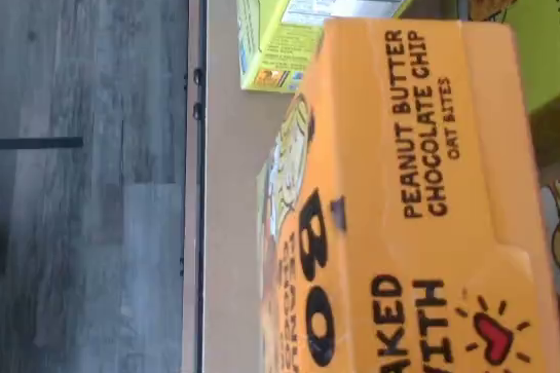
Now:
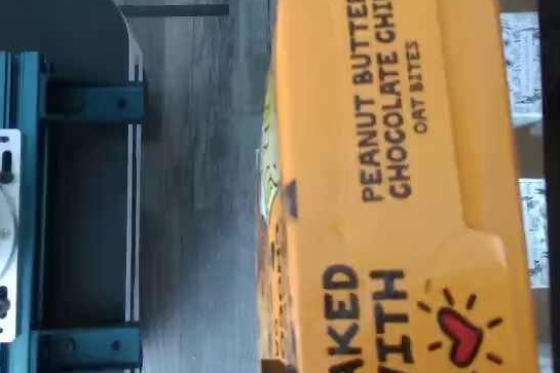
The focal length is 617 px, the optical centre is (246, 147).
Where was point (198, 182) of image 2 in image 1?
[41, 315]
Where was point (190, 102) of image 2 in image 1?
[38, 232]
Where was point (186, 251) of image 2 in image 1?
out of view
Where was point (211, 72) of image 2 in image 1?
[61, 202]
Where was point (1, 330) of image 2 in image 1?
out of view
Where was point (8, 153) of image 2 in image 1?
out of view
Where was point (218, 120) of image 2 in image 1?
[65, 250]
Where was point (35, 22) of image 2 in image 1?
out of view
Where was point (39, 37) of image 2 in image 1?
out of view
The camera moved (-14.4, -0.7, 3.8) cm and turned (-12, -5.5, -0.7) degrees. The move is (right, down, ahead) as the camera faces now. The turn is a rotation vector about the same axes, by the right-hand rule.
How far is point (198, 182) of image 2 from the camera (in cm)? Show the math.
In image 1: (41, 315)
Lens distortion: small
Without the rotation = (41, 315) rotated by (12, 5.5, 0.7) degrees = (109, 177)
Shift in x = 109 - 198 = -89 px
Pixels from centre = 109 - 246 = -137 px
Depth = (focal length * move right - pixels from centre * move ahead) / shift = (617 * (-14.4) - (-137) * 3.8) / (-89) = (-8884.8 - (-520.6)) / (-89) = -8364.2 / (-89) = 94.0 cm
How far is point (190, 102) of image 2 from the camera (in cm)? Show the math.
In image 1: (38, 232)
Lens distortion: small
Without the rotation = (38, 232) rotated by (12, 5.5, 0.7) degrees = (103, 99)
Shift in x = 103 - 190 = -87 px
Pixels from centre = 103 - 246 = -143 px
Depth = (focal length * move right - pixels from centre * move ahead) / shift = (617 * (-14.4) - (-143) * 3.8) / (-87) = (-8884.8 - (-543.4)) / (-87) = -8341.4 / (-87) = 95.9 cm
